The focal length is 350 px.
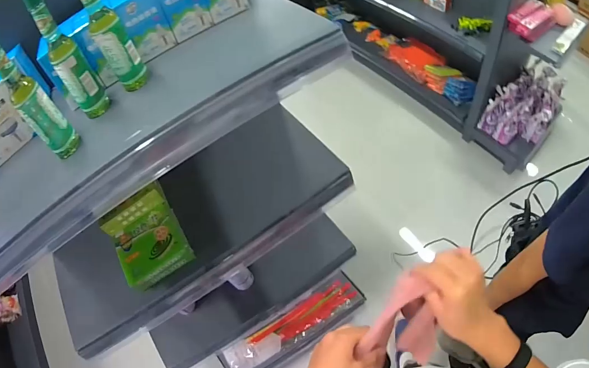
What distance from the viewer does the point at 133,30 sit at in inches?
15.70

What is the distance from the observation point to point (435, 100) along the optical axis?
2.15m

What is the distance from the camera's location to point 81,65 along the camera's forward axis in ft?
1.12

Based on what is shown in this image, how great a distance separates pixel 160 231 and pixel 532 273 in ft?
2.28

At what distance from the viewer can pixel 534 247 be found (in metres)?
0.49

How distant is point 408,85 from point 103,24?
93.23 inches

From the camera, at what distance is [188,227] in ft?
2.19

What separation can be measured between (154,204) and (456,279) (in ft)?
1.79

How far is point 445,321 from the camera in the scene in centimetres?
39.2

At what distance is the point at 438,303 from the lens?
0.40m

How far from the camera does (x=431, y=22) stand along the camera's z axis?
6.106ft

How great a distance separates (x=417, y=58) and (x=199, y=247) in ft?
7.01

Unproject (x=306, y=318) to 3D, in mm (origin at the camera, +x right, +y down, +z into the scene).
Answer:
(51, 592, 1430)

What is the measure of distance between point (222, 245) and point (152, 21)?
41.2 centimetres

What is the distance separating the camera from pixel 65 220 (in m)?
0.33

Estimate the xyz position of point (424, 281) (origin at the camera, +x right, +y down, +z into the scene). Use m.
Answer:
(0.166, 0.127, 0.409)

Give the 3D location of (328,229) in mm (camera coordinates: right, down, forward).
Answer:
(100, 134, 1015)
